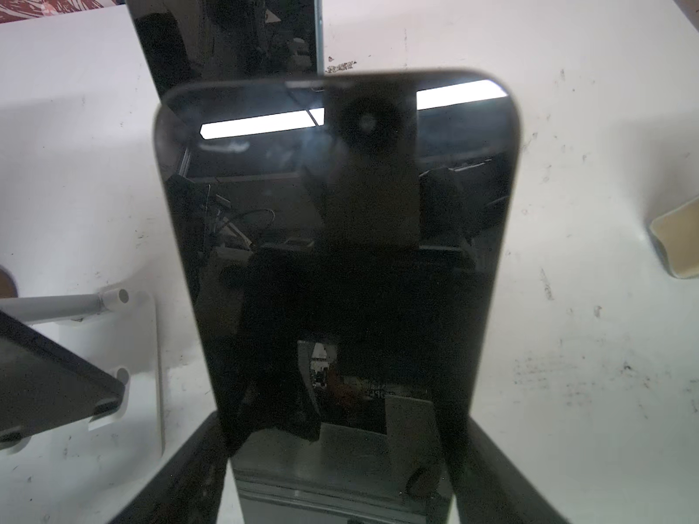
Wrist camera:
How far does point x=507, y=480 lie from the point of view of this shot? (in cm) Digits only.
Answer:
6.6
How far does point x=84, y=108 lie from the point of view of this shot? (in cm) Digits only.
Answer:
27.4
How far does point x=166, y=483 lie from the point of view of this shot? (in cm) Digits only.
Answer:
6.5
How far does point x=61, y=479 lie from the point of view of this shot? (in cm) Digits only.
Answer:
17.5
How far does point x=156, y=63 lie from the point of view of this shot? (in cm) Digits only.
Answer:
11.2
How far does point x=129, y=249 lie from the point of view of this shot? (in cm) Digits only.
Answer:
22.4
